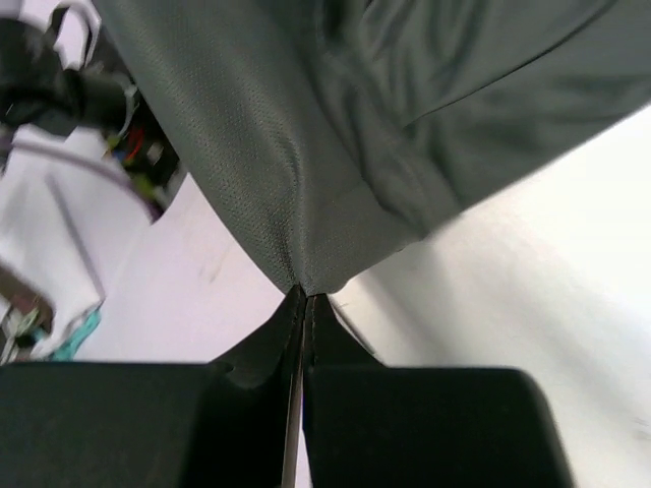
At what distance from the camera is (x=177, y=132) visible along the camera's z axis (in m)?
0.152

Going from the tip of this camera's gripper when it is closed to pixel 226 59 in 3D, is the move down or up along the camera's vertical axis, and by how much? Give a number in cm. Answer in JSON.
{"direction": "up", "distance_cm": 8.9}

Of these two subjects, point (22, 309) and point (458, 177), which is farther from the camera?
point (22, 309)

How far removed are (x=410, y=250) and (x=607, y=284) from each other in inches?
4.54

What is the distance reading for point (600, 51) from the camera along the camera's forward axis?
0.673 feet

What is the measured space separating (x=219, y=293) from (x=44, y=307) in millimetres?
373

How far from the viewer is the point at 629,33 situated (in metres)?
0.199

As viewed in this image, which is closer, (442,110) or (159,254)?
(442,110)

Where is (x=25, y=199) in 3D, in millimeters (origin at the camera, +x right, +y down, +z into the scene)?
(-473, -79, 620)

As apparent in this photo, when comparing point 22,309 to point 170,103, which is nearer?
point 170,103

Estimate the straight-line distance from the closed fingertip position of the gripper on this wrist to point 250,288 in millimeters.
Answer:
223

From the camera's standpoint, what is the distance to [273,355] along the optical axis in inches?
3.21

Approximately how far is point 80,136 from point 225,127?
1.579 ft

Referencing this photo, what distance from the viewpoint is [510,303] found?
24.4 cm

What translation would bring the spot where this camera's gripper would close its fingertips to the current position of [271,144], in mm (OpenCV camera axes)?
(-14, -56, 2)

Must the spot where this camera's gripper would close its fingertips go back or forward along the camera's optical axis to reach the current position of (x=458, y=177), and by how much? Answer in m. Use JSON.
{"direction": "forward", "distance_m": 0.095}

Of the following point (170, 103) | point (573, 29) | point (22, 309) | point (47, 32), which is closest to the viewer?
point (170, 103)

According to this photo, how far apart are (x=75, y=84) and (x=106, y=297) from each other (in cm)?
27.2

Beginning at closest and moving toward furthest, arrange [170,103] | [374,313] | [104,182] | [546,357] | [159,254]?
[170,103]
[546,357]
[374,313]
[159,254]
[104,182]

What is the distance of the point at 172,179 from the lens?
0.418 meters

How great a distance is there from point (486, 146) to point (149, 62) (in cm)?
18.5

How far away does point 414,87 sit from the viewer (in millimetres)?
254

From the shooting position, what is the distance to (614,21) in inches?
7.93

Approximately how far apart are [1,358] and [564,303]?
0.771 m

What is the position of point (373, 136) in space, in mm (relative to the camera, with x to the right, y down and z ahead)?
(30, -72, 252)

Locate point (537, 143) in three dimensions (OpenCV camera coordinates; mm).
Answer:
(120, -60, 224)

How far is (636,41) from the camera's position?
0.649 feet
